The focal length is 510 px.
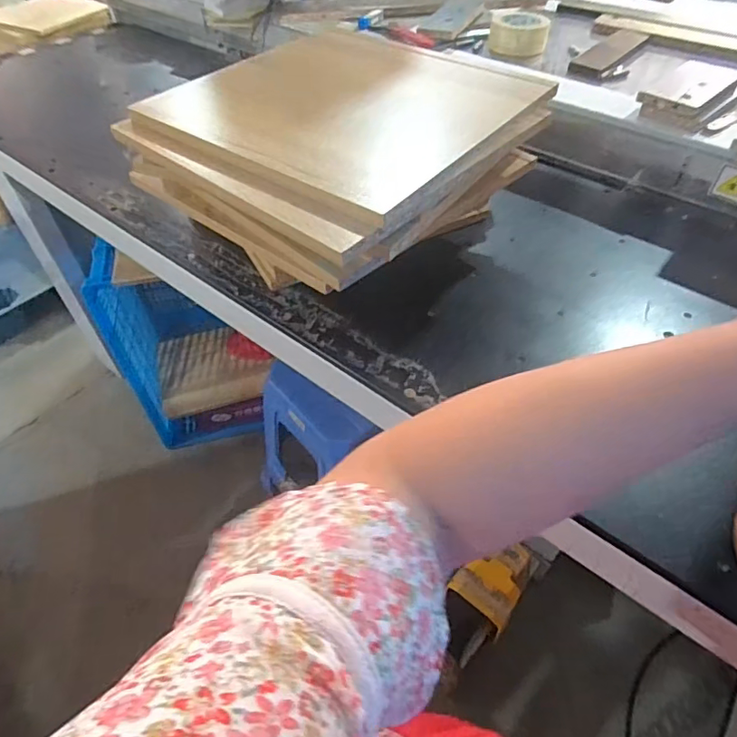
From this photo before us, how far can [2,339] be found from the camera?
6.473 feet

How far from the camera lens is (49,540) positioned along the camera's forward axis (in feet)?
4.06

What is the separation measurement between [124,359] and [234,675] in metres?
1.33

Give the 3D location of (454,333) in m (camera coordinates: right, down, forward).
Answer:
(0.108, -0.044, 0.650)

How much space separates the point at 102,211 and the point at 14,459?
45.75 inches

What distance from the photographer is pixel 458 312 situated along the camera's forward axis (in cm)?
67.3

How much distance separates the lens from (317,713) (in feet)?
0.51

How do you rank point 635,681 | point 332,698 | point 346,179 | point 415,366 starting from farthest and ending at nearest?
point 635,681 > point 415,366 > point 346,179 > point 332,698

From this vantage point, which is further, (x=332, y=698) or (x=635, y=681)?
(x=635, y=681)

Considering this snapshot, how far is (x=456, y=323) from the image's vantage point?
2.169ft

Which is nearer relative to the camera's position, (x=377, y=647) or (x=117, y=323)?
(x=377, y=647)

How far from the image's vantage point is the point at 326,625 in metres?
0.18

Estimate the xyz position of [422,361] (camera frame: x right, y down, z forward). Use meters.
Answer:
(0.065, -0.008, 0.619)

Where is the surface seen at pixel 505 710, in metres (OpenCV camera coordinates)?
(0.310, 0.772, 1.163)

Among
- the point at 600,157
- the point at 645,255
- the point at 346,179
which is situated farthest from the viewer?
the point at 600,157

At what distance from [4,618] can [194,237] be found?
3.256 ft

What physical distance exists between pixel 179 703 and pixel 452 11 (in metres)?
1.31

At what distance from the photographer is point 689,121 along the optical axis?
0.78m

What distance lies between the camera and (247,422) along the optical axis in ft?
5.44

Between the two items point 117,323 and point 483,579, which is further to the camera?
point 117,323

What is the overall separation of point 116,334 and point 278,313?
0.80 m

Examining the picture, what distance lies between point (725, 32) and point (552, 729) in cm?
147.0

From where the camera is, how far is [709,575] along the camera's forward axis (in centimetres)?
44.9
